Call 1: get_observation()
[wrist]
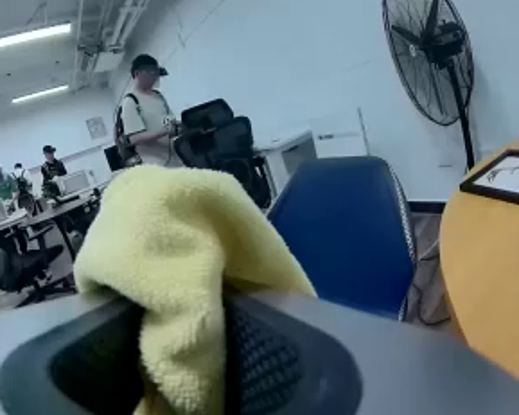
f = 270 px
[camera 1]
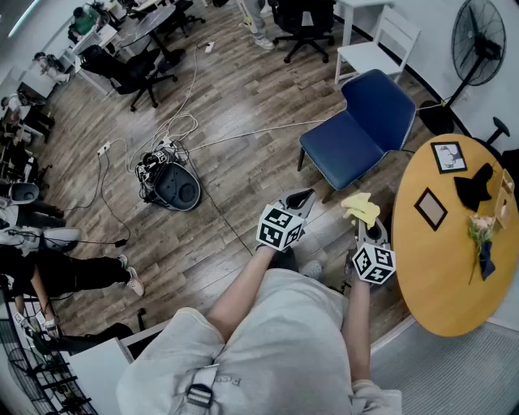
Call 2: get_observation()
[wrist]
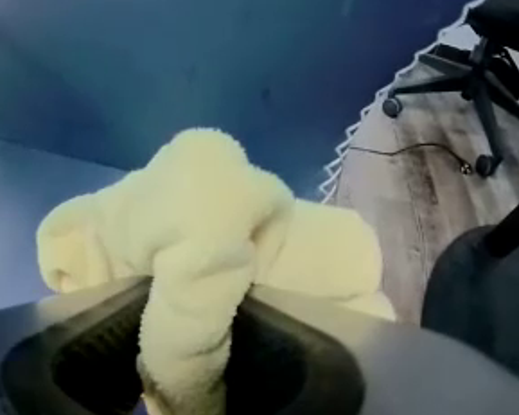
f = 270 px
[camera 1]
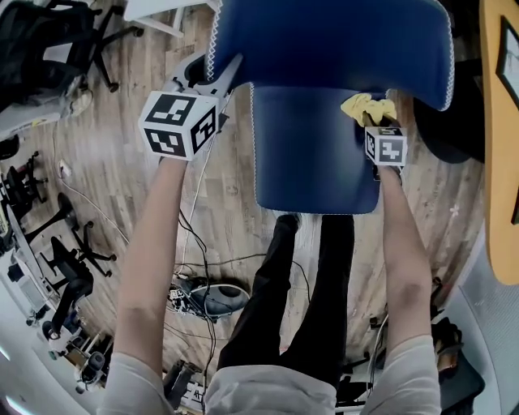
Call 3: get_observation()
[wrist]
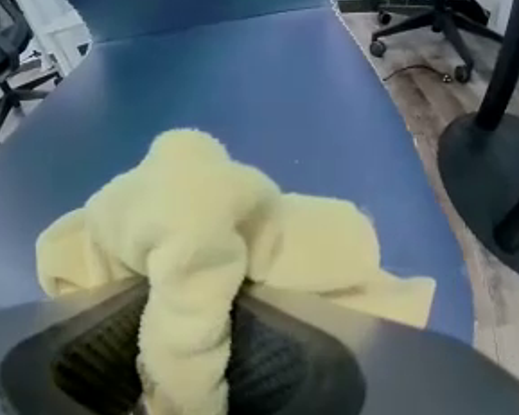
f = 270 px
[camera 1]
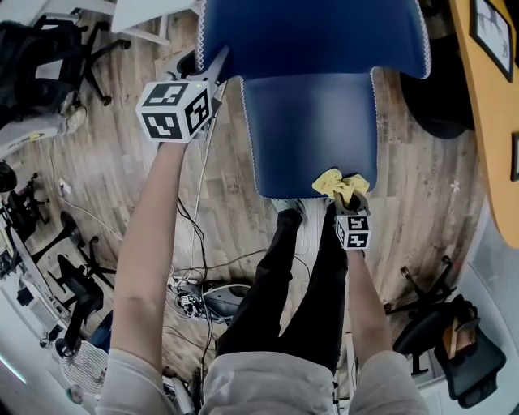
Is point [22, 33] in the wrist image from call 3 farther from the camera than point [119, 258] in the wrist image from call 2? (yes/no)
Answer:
Yes
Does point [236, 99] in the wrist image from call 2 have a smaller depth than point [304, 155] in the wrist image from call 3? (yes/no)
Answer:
Yes
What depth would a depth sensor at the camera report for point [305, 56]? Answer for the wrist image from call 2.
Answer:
0.3 feet
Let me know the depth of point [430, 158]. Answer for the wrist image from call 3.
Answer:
2.3 feet
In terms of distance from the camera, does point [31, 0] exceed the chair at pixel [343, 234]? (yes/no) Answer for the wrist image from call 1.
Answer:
Yes
